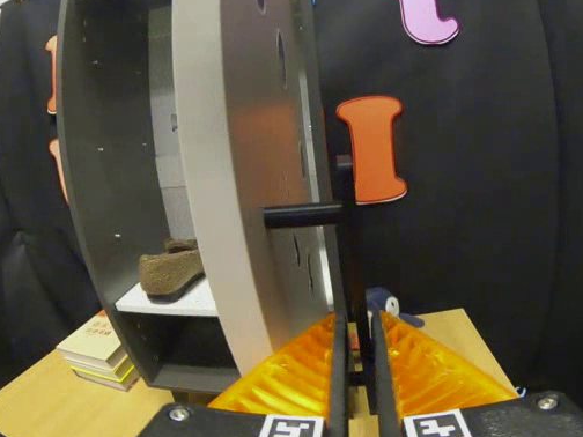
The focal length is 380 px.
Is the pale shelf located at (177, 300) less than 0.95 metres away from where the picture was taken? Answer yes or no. yes
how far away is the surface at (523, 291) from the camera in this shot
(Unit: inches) The depth is 36.5 inches.
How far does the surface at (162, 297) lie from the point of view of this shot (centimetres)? 55.4 centimetres or so.
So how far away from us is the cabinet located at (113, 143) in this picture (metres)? About 0.608 metres from the camera.
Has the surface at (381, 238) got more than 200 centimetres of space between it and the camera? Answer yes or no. no
